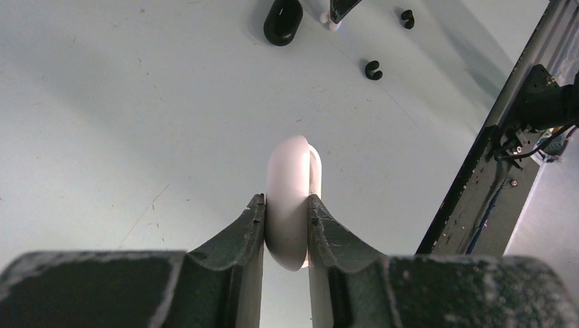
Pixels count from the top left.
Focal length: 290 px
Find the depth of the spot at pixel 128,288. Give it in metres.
0.032 metres

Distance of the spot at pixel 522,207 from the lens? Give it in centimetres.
48.0 centimetres

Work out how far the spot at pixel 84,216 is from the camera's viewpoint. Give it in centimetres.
28.1 centimetres

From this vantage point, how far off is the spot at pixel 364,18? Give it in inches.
16.5 inches

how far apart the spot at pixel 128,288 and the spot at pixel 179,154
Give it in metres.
0.304 metres

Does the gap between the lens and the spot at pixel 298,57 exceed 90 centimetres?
no

